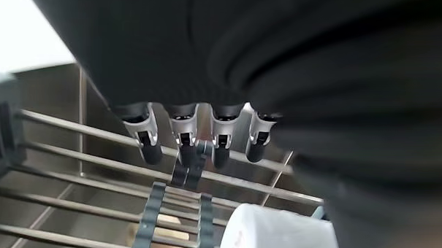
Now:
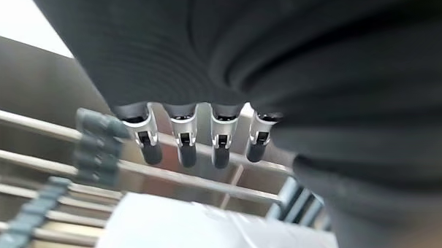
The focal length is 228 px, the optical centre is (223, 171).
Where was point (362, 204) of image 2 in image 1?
on the gripper
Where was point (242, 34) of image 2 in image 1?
on the gripper
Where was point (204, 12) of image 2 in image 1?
on the gripper
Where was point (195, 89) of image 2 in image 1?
on the gripper
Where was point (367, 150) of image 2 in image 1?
on the gripper
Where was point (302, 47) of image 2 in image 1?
on the gripper
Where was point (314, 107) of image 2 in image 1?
on the gripper
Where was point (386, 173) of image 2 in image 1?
on the gripper
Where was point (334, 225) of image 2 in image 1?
on the gripper
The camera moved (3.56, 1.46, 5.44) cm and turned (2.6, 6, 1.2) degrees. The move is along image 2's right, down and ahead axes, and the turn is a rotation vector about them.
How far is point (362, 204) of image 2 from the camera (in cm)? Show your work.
In image 1: it moves with the camera, so can't triangulate
Depth ≈ 6.3 cm
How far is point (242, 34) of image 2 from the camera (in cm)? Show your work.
In image 1: it moves with the camera, so can't triangulate
Depth ≈ 5.2 cm
